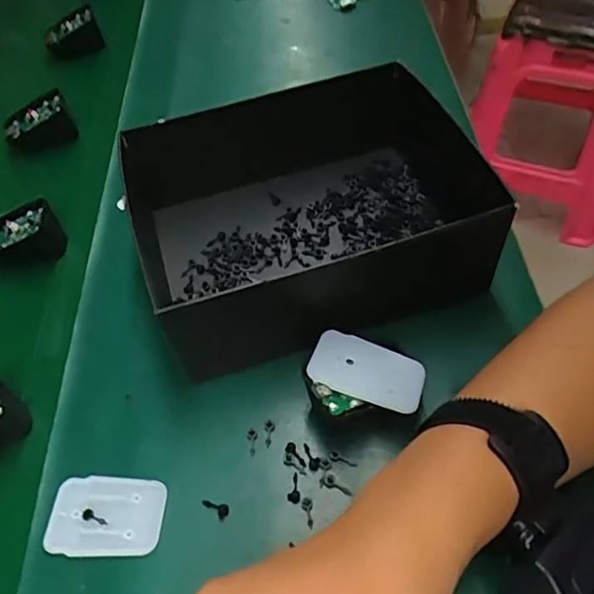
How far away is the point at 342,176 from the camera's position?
0.49 m

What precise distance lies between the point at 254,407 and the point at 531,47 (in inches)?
46.84

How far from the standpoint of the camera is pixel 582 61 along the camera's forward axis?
3.991ft

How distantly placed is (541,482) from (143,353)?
0.26 meters

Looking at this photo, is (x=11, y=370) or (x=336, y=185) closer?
(x=11, y=370)

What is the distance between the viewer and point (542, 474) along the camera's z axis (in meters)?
0.25

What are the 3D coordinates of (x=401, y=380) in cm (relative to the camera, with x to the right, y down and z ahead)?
(6.4, 5.1, 33.9)

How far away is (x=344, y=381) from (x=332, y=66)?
0.57 meters

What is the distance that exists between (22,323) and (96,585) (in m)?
0.22

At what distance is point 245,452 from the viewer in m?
0.35

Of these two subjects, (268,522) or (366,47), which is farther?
(366,47)

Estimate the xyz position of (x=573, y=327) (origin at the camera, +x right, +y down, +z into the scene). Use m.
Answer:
(0.157, 0.017, 0.314)

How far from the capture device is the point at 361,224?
0.46 meters

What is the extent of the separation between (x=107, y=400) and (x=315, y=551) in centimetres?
20.9

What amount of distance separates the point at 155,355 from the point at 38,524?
0.12 meters

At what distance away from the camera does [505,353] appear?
32.0 centimetres

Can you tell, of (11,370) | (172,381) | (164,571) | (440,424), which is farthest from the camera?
(11,370)

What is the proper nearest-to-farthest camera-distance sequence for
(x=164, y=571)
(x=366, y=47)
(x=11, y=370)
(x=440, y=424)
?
(x=440, y=424) < (x=164, y=571) < (x=11, y=370) < (x=366, y=47)

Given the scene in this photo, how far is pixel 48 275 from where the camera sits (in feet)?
1.51

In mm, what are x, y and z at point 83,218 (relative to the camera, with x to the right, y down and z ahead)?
(-186, -68, 482)

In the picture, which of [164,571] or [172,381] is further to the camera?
[172,381]

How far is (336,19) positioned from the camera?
0.73 meters

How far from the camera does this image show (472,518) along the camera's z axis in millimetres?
231
